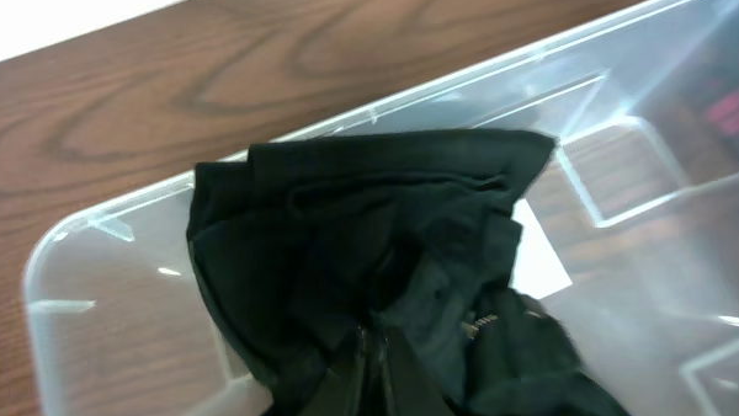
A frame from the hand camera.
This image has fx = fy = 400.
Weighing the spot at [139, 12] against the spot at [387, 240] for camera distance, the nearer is the spot at [387, 240].
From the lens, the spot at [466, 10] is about 34.4 cm away.
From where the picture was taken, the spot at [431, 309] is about 19.3 cm away.
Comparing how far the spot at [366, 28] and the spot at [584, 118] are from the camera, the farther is the spot at [366, 28].
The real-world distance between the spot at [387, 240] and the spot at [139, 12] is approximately 31.4 cm.
